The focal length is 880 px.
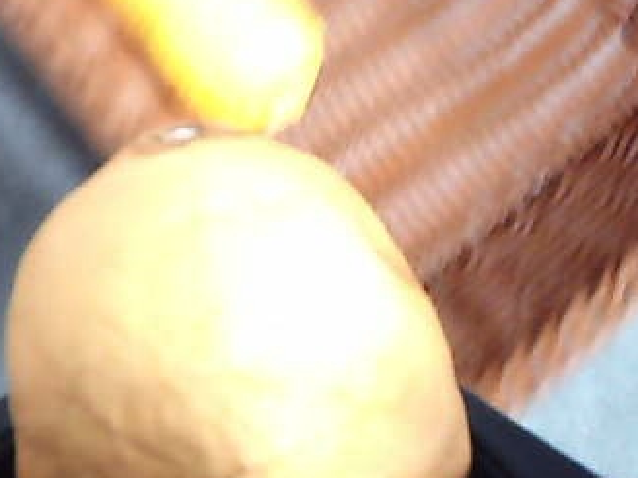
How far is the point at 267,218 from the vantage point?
9.8 cm

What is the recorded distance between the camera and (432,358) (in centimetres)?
10.9

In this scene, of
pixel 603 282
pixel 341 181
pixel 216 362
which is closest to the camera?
pixel 216 362

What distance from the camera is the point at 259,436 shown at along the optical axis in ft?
0.301

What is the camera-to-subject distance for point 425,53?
34.4 cm

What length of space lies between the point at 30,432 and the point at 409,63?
265 millimetres

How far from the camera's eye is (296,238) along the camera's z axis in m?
0.098

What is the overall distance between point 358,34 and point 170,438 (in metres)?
0.270

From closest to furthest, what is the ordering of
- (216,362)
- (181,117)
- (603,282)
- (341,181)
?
(216,362), (341,181), (603,282), (181,117)

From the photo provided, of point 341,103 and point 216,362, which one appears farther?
point 341,103

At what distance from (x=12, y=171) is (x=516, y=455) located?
259 mm

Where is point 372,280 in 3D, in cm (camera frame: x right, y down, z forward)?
(0.6, 0.5, 10.3)

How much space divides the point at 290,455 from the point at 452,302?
225mm

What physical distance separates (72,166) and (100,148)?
0.046 feet

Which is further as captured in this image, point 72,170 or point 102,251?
point 72,170

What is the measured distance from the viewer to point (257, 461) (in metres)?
0.092

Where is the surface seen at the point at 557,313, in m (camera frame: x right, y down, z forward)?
(0.075, 0.024, 0.289)

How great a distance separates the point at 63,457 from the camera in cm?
9.9

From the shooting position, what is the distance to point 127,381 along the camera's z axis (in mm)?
93

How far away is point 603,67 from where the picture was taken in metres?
0.368

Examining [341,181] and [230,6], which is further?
[230,6]

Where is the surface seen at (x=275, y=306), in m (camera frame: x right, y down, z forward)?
(-0.005, 0.007, 0.094)
